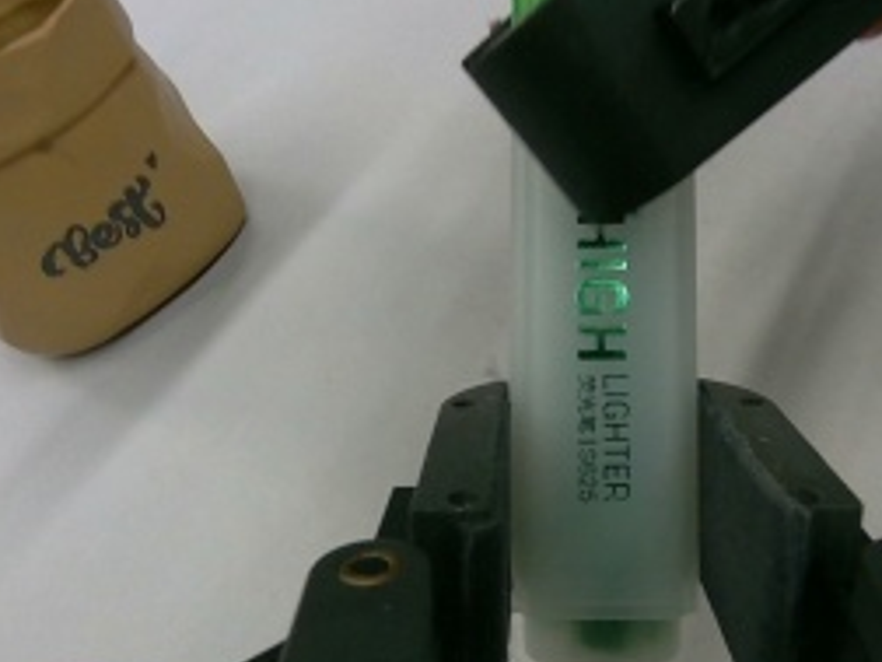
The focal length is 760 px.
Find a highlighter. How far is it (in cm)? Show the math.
Location: (603, 432)
Endpoints: (512, 404), (694, 404)
Size in pixels = 694 - 512 = 182 px
Real size ≈ 2.0 cm
Depth = focal length · real size / size in pixels = 760 · 2.0 / 182 = 8.4 cm
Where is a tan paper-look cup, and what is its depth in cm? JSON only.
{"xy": [43, 183], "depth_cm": 17.5}
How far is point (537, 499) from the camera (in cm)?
8.2
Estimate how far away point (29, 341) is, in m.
0.203
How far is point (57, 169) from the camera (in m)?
0.175
